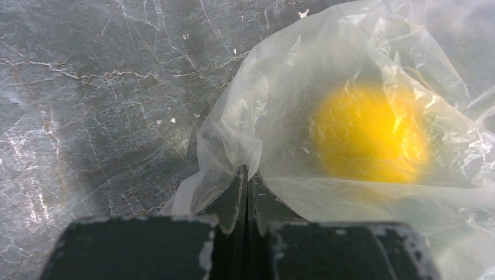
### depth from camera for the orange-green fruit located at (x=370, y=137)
Around 7.2 inches.

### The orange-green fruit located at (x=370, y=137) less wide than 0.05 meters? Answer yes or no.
No

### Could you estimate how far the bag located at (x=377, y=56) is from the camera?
Depth: 7.2 inches.

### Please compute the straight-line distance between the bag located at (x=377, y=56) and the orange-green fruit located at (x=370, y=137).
It comes to 2.3 inches.

